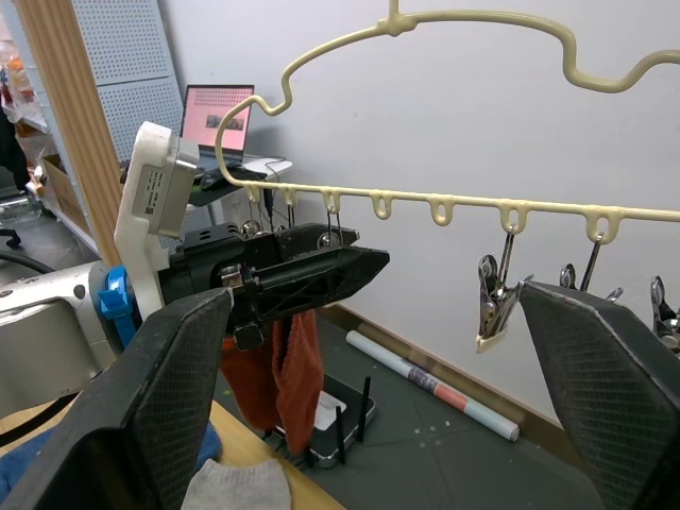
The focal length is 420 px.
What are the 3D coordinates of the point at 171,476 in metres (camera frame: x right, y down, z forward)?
(-0.028, 0.038, 0.069)

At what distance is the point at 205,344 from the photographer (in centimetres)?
8.4

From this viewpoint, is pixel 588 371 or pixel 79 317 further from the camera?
pixel 79 317

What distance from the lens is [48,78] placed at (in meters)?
0.428

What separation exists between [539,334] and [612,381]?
2.8 centimetres

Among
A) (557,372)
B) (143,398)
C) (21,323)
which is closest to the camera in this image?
(143,398)

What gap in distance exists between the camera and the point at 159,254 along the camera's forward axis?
180 mm

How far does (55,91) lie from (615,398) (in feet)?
1.787

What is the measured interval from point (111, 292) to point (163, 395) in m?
0.136

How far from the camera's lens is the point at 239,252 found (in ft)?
0.638

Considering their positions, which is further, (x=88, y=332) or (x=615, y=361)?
(x=88, y=332)

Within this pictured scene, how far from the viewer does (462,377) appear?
1127 millimetres

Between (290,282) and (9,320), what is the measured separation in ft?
0.379

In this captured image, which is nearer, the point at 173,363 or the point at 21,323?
the point at 173,363

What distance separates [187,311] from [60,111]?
48.7cm

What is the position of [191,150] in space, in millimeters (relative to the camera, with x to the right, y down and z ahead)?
(-64, -44, 178)

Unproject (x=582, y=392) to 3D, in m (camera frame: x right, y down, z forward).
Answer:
(0.047, 0.027, 0.078)

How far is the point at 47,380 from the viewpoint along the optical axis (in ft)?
0.586

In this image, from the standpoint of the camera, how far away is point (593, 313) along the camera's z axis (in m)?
0.076

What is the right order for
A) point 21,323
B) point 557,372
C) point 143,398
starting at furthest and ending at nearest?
1. point 21,323
2. point 557,372
3. point 143,398

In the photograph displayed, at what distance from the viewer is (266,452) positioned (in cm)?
39.4

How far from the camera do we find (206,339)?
0.281 ft
